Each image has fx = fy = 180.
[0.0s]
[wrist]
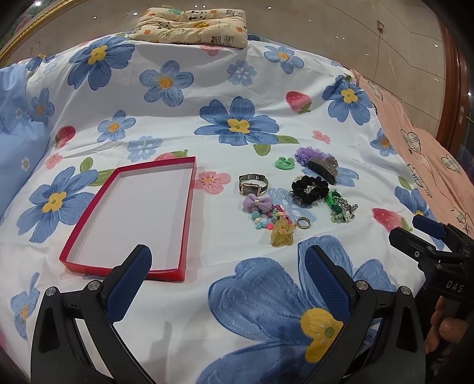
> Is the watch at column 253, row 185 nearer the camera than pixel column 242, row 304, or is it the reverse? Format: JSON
{"value": "pixel column 242, row 304"}
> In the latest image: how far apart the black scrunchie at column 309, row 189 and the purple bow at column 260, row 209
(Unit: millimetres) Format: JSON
{"value_mm": 116}
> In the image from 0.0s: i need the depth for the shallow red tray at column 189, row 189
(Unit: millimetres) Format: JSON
{"value_mm": 310}
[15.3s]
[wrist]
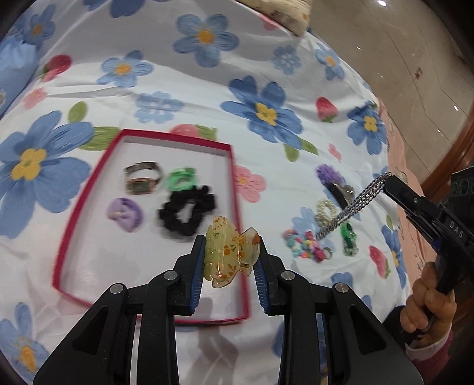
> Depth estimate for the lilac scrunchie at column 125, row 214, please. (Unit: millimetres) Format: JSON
{"value_mm": 202}
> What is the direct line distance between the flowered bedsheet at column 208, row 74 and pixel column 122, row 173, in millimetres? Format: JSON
{"value_mm": 365}
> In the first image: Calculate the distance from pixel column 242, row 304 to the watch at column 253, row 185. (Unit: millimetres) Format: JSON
{"value_mm": 224}
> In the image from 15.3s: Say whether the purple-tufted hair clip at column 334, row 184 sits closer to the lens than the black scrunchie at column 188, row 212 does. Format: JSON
{"value": false}
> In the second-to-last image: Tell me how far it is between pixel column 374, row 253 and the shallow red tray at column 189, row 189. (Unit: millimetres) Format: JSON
{"value_mm": 334}
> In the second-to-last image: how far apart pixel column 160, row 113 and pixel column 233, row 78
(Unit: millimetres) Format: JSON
{"value_mm": 295}
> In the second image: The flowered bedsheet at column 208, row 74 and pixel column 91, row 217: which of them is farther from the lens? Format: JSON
{"value": "flowered bedsheet at column 208, row 74"}
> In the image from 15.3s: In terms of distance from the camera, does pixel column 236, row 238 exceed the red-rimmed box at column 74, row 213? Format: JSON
{"value": false}
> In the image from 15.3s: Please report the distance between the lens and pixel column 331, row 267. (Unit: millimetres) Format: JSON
{"value_mm": 271}
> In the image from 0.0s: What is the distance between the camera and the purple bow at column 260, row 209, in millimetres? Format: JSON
{"value_mm": 297}
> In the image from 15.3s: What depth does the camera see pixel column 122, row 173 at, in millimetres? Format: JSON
{"value_mm": 250}
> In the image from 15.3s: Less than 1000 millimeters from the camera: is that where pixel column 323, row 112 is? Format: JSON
{"value": true}
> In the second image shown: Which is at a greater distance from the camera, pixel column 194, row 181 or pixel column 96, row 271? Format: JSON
{"value": "pixel column 194, row 181"}
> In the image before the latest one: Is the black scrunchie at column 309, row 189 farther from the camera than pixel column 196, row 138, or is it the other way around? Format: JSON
{"value": "pixel column 196, row 138"}
